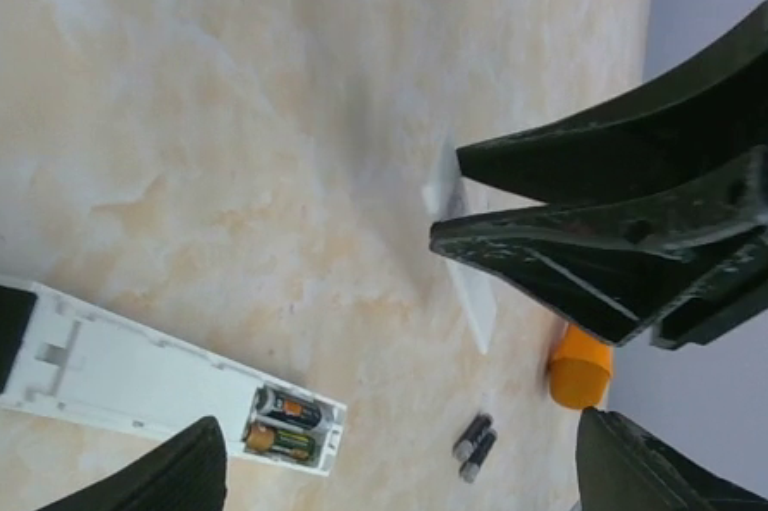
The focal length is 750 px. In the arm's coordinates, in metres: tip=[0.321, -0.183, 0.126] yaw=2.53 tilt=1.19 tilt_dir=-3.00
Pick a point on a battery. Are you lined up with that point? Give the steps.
Battery: pixel (279, 406)
Spot straight below the gripper: (113, 379)
Gap right in the image ~ 0.070 m
Gap up in the image ~ -0.025 m
Image right, in the arm's axes = (cos(yaw), sin(yaw)) = (cos(2.53), sin(2.53)) = (-0.819, 0.574)
Image up, in the arm's axes = (-sin(yaw), cos(yaw)) = (-0.574, -0.819)
Move = gap right * image right + gap up * image up = 0.070 * (-0.819, 0.574) + (-0.025) * (-0.574, -0.819) = (-0.043, 0.061) m
New position = tip + move = (0.321, -0.183) + (-0.043, 0.061) = (0.278, -0.122) m
Length of the move = sqrt((-0.043)**2 + 0.061**2) = 0.075 m
Lined up (within 0.02 m)? 0.075 >= 0.02, so no
